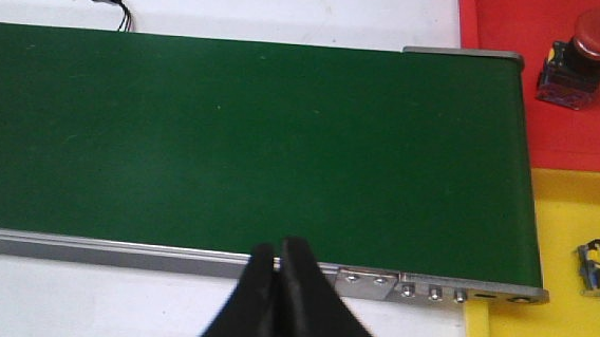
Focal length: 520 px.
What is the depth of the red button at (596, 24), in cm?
36.2
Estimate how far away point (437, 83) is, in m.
0.339
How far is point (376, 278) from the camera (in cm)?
29.0
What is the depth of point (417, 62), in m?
0.346
